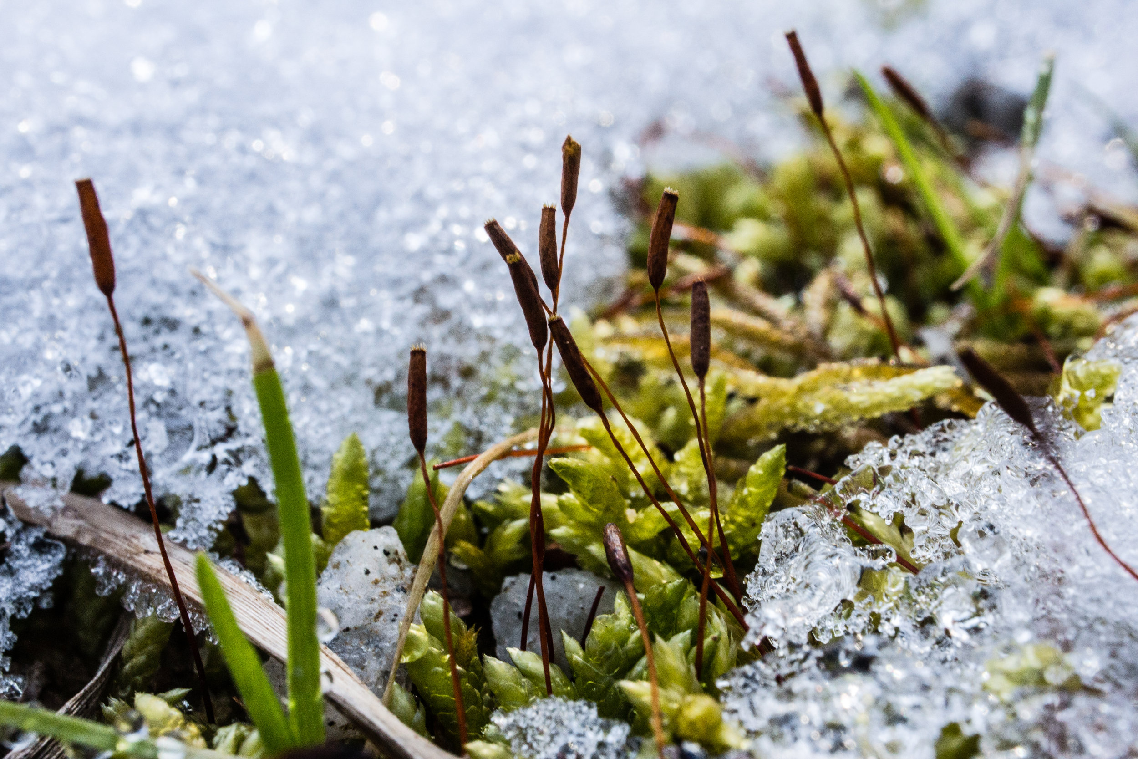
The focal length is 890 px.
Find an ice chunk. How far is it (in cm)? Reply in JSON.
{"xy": [367, 600], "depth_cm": 3.2}
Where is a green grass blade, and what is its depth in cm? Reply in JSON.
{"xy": [294, 559], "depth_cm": 2.4}
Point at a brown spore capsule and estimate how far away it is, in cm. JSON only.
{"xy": [521, 283], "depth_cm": 2.7}
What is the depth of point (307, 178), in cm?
4.5
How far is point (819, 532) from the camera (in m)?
0.03
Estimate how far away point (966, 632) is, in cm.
2.7
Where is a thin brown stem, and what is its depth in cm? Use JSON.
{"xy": [155, 517], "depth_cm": 2.9}
